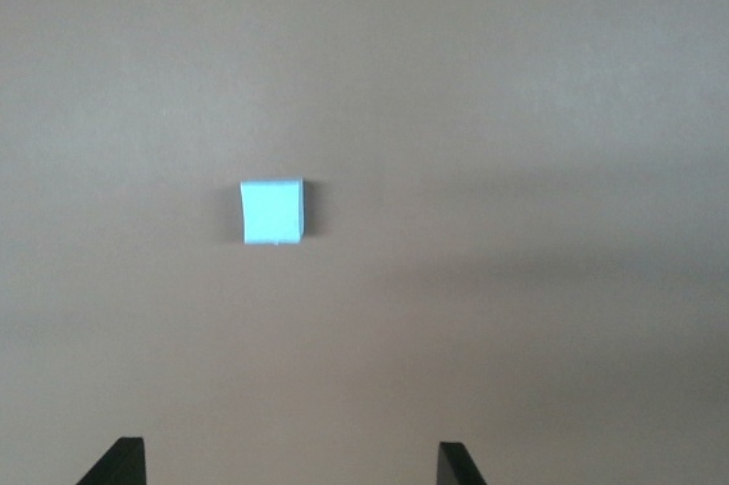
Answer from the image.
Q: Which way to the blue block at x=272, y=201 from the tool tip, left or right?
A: Left
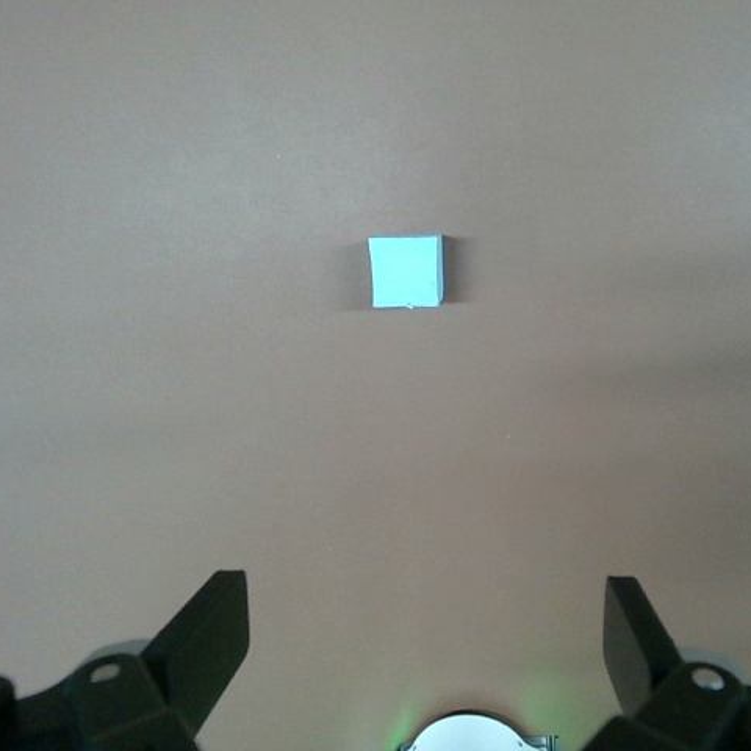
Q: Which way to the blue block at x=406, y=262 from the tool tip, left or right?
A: Left
